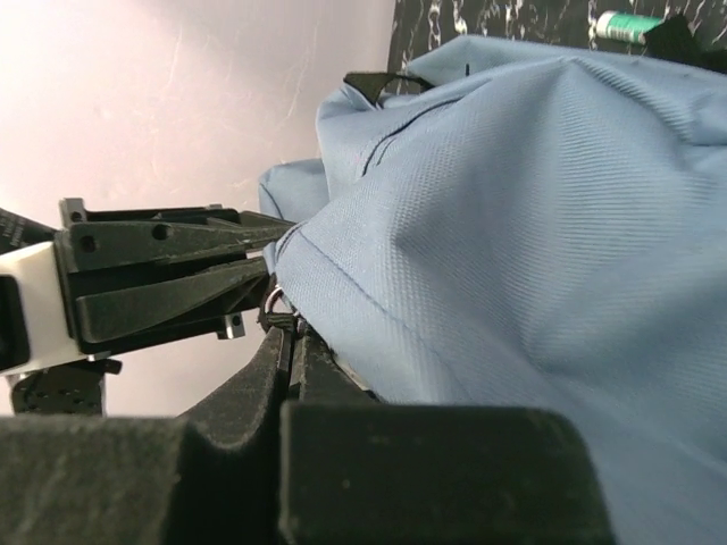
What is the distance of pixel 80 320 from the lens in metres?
0.21

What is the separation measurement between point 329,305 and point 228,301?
13.3 cm

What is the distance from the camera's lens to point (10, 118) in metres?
0.60

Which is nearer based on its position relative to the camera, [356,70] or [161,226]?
[161,226]

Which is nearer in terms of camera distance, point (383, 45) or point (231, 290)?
point (231, 290)

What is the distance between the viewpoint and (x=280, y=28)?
76.7 cm

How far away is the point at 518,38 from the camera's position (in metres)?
0.57

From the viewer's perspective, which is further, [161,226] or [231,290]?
[231,290]

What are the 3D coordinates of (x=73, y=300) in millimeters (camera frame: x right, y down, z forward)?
(-133, 13, 215)

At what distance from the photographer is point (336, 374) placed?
0.10 meters

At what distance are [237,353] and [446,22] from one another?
0.59m

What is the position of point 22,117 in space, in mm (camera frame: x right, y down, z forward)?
(-450, -205, 610)

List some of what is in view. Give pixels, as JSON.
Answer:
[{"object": "small metal ring", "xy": [274, 299]}]

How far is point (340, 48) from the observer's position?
821 millimetres

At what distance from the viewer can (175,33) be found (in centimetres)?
69.1

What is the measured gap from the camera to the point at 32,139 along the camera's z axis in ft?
2.03

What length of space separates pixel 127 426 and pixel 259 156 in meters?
0.78

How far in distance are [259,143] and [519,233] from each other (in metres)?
0.68
